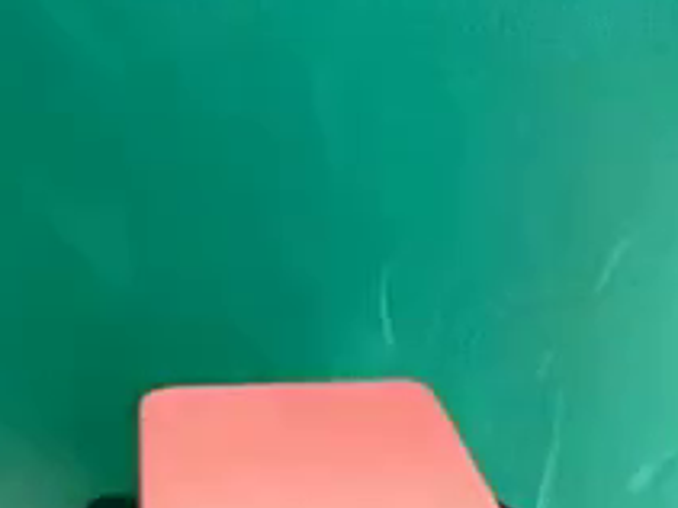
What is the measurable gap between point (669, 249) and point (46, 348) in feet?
0.259

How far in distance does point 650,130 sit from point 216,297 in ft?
0.185

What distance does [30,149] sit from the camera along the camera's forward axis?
0.362 ft

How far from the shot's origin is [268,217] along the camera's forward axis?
12.1 cm

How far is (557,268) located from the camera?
0.441ft

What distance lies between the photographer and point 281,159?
119mm

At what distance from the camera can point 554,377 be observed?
13.9 centimetres

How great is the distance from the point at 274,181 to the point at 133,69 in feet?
0.066

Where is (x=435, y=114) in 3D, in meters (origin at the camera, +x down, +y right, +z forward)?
(-0.016, 0.011, 0.124)

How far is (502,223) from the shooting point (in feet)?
0.427

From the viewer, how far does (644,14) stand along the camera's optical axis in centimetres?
12.9

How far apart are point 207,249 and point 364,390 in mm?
27

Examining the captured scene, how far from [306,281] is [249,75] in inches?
0.97

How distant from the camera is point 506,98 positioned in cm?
12.6

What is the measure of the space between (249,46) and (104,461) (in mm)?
51

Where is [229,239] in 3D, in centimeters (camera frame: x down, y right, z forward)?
(-0.2, -1.3, 12.0)

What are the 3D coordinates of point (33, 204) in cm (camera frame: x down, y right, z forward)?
(-0.5, -3.3, 11.2)

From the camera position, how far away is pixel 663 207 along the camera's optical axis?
136 mm
